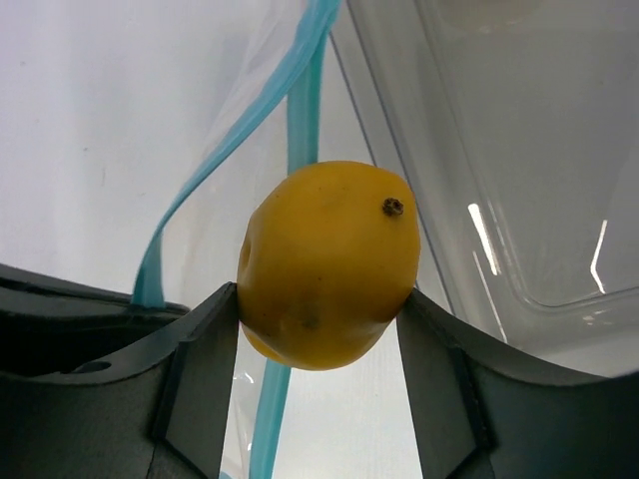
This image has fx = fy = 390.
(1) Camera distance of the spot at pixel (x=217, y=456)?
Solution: 114 millimeters
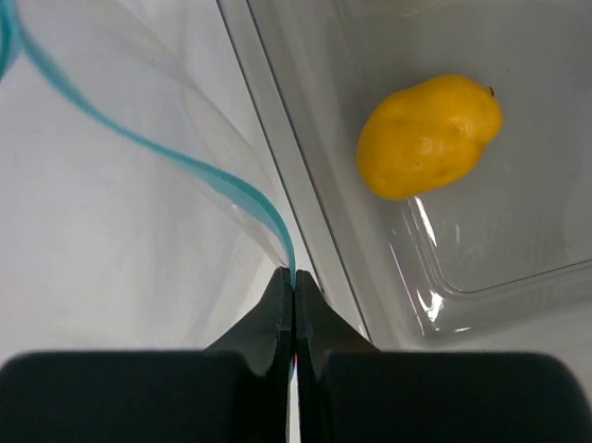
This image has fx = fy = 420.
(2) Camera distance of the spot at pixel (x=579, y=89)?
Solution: 272 millimeters
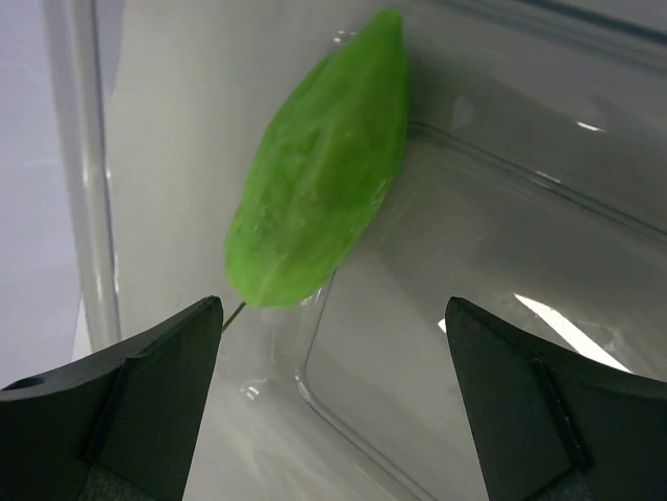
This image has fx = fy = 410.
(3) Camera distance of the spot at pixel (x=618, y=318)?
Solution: 139 millimeters
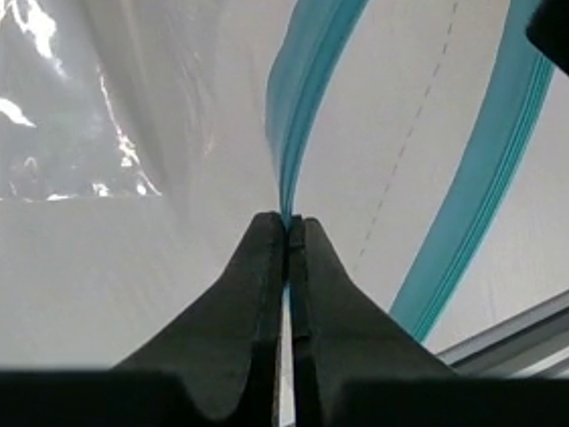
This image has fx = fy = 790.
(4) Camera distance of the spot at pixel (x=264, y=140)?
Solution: 329 millimeters
